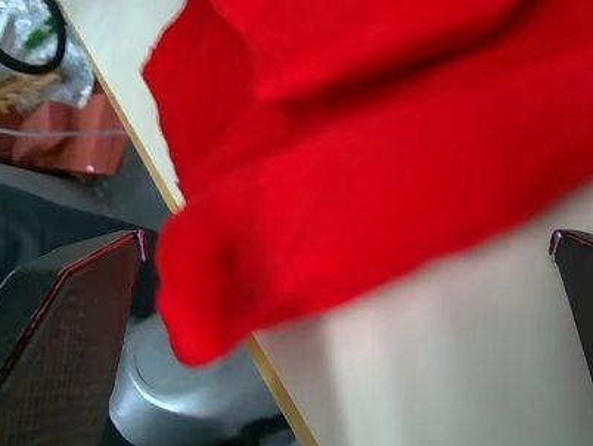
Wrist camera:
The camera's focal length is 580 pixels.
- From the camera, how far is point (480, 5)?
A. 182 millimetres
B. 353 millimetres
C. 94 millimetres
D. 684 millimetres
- C
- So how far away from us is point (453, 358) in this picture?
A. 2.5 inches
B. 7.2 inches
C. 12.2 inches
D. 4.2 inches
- D
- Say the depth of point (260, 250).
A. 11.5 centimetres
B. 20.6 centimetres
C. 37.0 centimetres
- A
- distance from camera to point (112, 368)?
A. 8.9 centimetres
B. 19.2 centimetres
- A
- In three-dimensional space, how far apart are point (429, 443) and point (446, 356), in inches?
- 0.6 inches
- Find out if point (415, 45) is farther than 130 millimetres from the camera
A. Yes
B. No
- B
